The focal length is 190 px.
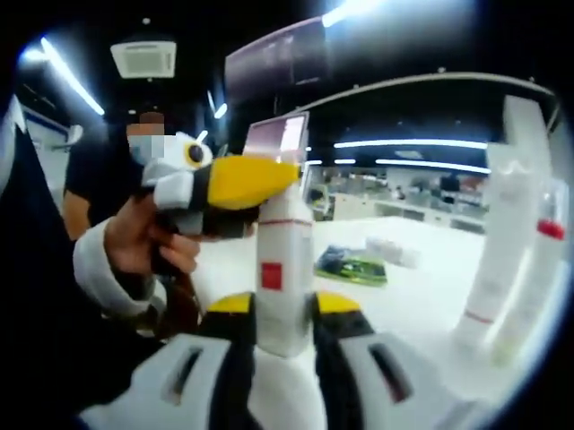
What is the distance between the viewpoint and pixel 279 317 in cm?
9.4

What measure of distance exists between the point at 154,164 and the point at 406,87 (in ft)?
11.660

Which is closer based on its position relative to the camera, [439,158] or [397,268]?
[397,268]

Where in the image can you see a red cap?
(549,229)

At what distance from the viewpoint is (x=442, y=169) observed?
3716 millimetres

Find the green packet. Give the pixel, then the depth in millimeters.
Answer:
(352,266), 283 millimeters

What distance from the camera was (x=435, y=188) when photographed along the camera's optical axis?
3.923m

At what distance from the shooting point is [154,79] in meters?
1.990

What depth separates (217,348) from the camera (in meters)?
0.051

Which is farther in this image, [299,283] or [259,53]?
[259,53]

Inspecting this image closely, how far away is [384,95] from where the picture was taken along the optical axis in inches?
103.15

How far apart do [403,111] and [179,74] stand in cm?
422.2

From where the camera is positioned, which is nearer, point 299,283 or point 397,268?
point 299,283

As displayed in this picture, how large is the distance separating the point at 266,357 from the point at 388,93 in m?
3.799

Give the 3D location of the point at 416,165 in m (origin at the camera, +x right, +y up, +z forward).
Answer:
(3.721, 1.335, 4.252)

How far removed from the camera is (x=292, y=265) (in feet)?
0.314

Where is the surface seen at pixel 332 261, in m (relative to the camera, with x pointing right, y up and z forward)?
(0.081, -0.084, 0.309)

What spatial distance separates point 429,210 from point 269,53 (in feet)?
7.805

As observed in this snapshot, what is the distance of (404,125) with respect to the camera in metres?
3.372
